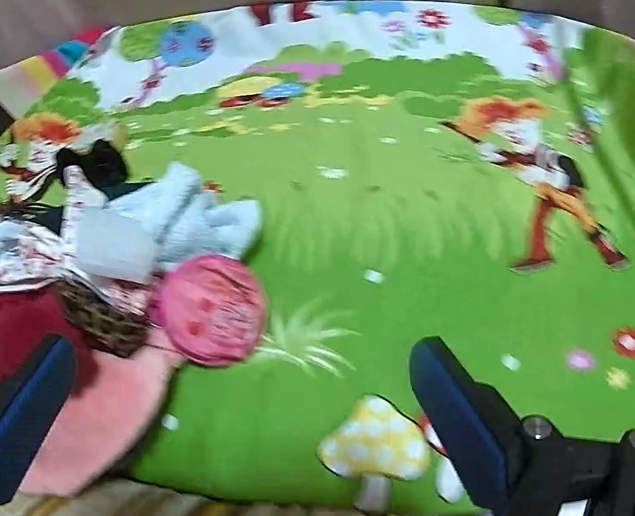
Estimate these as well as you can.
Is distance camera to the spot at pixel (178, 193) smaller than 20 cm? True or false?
false
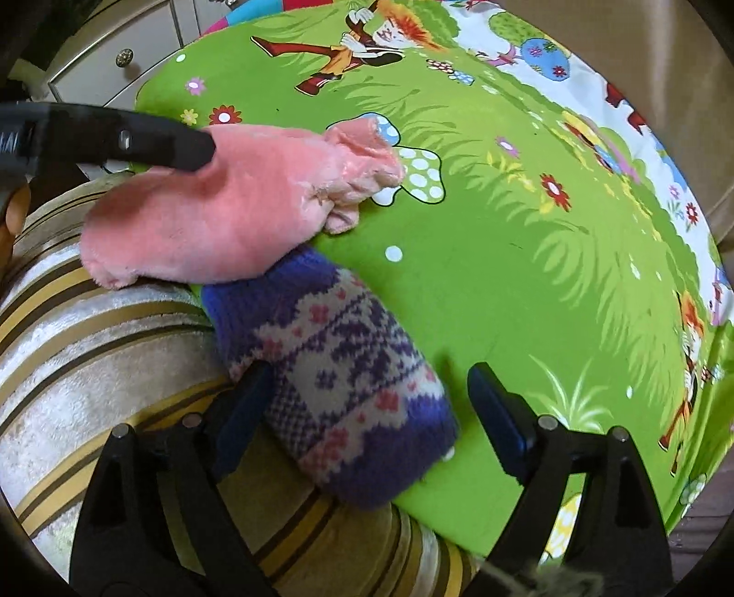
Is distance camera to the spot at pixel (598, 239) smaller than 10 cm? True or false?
false
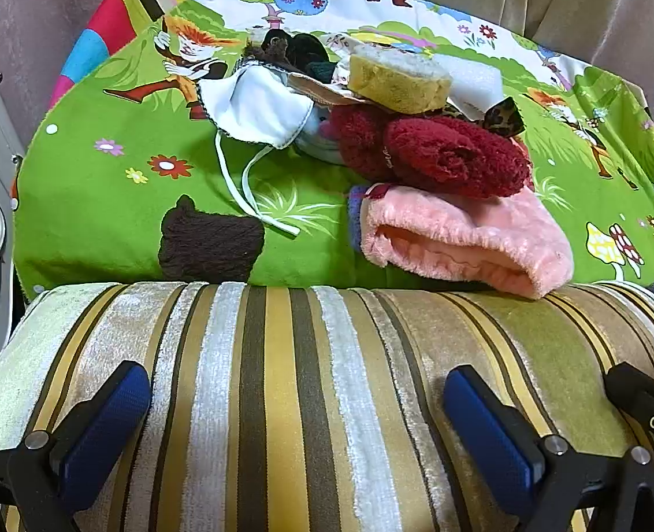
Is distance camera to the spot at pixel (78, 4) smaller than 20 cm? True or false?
false
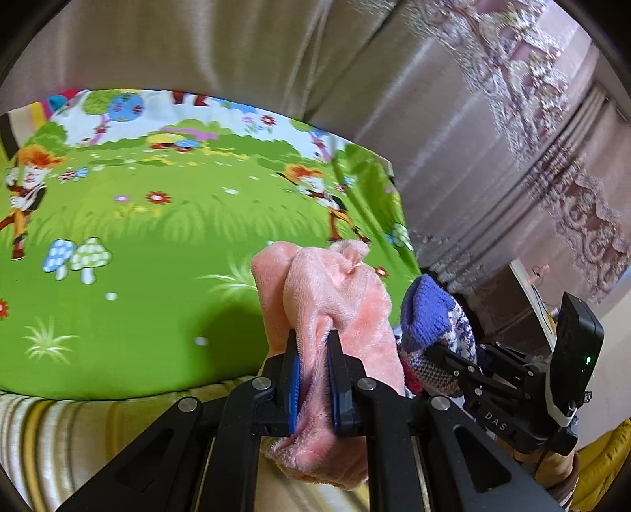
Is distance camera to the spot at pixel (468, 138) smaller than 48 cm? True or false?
false
